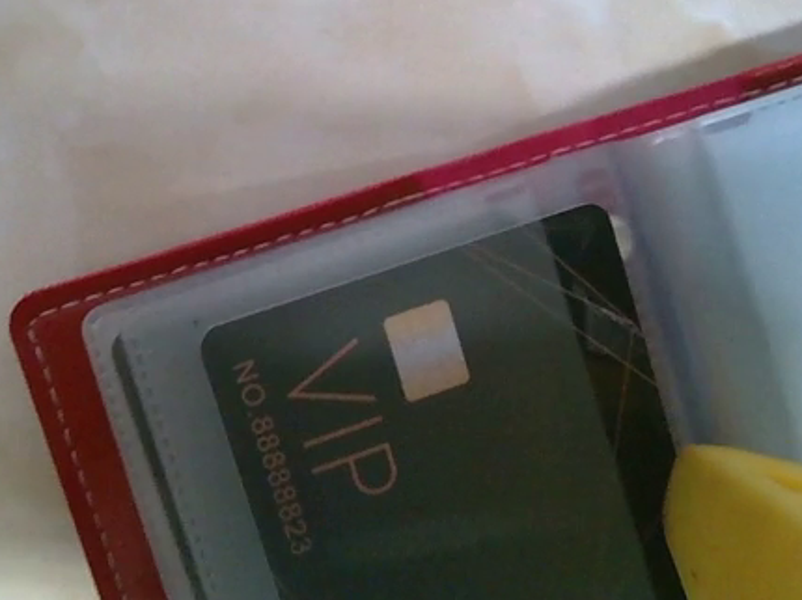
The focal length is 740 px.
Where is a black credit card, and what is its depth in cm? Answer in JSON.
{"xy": [446, 427], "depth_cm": 9.1}
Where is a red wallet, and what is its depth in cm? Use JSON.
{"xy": [748, 190], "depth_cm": 9.0}
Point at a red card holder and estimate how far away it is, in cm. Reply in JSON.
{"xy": [49, 317], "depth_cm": 9.7}
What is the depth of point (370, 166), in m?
0.100
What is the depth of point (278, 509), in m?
0.091
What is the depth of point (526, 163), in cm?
9.6
